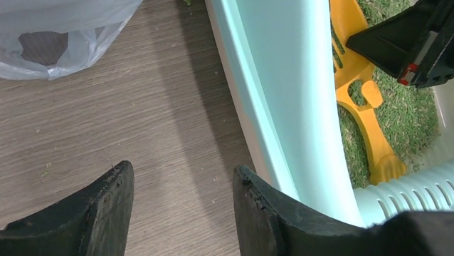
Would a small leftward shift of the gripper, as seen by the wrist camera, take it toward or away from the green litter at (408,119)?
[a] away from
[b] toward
a
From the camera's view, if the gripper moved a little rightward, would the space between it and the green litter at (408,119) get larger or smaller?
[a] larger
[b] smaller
b
